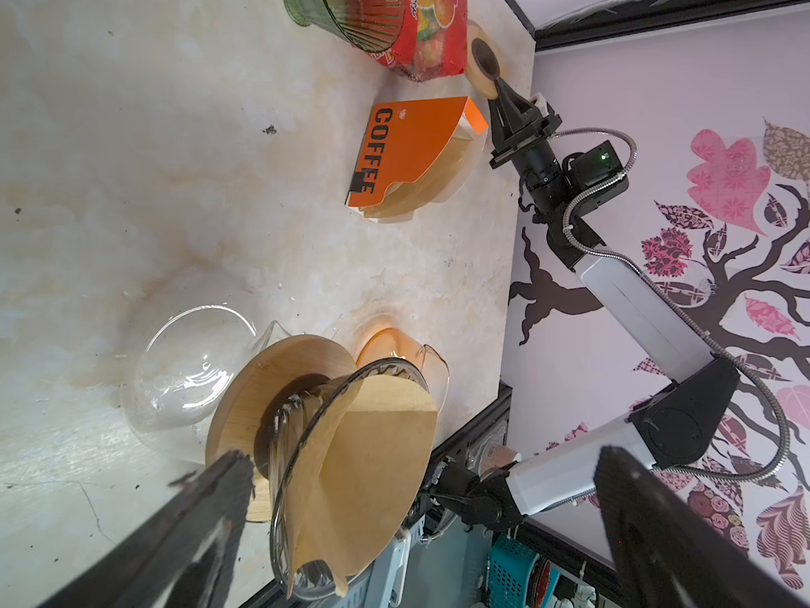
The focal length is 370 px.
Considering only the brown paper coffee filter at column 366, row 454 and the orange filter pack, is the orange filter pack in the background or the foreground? the background
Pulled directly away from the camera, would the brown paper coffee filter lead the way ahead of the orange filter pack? no
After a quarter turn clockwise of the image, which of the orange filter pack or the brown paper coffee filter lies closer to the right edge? the orange filter pack
